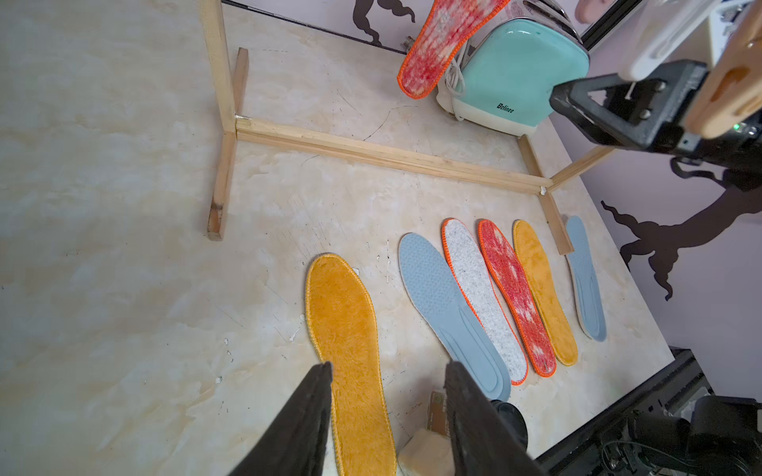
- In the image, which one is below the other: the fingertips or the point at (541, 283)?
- The fingertips
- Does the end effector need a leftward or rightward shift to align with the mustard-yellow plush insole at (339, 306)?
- Left
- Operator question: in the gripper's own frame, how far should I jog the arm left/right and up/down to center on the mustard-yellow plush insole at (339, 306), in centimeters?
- Left: 5.2 cm, down: 13.1 cm
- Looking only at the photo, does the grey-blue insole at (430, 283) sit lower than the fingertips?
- No
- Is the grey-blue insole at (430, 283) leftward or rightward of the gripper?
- Right
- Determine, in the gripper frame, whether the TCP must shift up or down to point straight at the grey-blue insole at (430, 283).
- Down
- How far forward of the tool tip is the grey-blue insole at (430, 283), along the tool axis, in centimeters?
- Approx. 24.3 cm
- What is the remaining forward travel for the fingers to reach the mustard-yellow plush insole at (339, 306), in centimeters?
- Approx. 17.9 cm
